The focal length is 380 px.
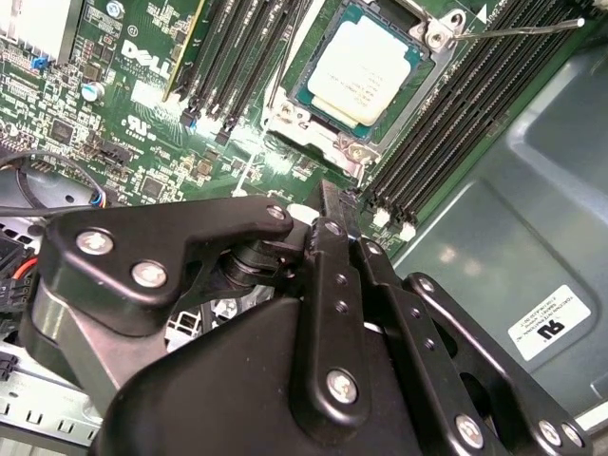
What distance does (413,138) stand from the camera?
21.6 cm

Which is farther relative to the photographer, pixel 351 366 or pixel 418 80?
pixel 418 80

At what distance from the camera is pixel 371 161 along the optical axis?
0.222 m

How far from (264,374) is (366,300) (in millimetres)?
51

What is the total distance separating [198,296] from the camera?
0.099 metres

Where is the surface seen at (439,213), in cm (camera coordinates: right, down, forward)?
(8.7, -0.8, 23.9)

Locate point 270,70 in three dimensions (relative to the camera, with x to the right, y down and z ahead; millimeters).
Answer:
(-17, -82, 198)

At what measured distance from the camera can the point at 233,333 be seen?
0.071 metres

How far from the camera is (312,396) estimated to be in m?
0.059

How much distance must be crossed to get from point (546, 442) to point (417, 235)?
178 mm

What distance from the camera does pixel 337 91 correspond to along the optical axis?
0.197m

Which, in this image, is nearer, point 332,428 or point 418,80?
point 332,428

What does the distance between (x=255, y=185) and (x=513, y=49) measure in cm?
15.9

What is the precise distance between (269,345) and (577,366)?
0.383 feet

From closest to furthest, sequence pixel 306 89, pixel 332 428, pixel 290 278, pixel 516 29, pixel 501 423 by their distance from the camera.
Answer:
1. pixel 332 428
2. pixel 501 423
3. pixel 290 278
4. pixel 516 29
5. pixel 306 89

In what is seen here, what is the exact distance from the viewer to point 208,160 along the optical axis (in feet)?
0.745

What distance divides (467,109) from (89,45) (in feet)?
0.672

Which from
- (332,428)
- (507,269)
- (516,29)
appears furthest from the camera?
(507,269)

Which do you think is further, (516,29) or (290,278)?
(516,29)

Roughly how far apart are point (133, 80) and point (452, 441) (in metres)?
0.216

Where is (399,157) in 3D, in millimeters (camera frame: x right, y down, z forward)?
(57, -41, 222)

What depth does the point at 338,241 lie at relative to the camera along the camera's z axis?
116 millimetres

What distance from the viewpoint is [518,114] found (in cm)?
21.0
